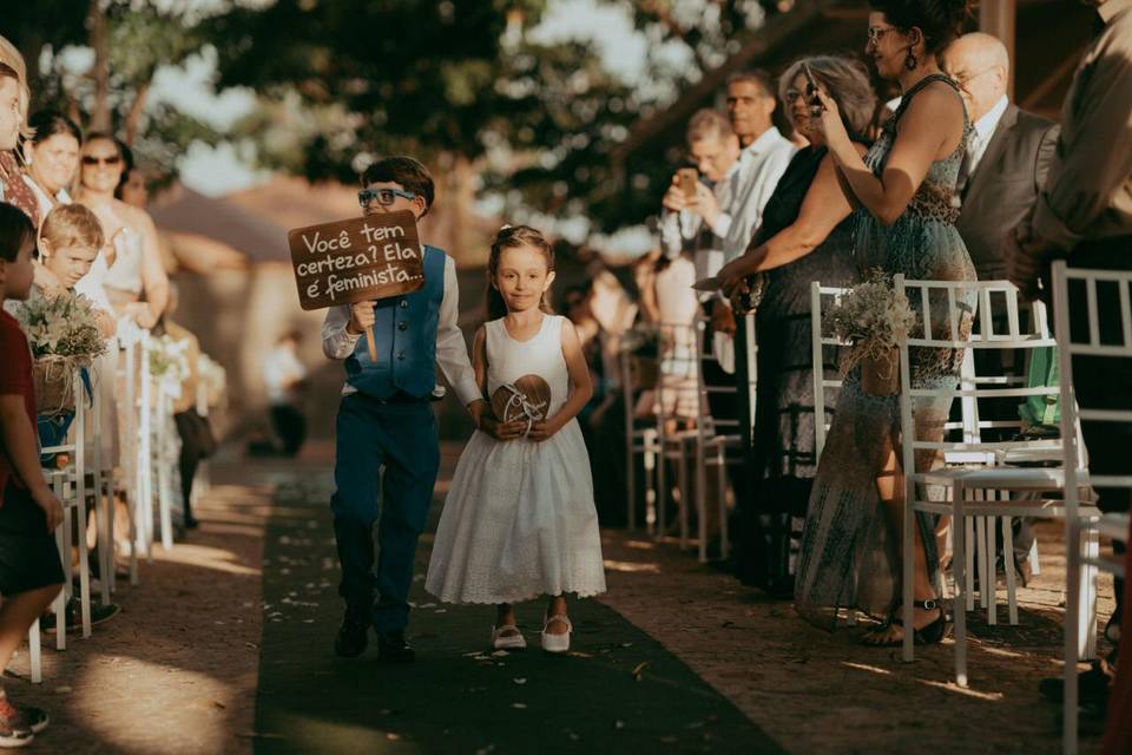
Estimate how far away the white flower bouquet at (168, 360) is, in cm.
1117.2
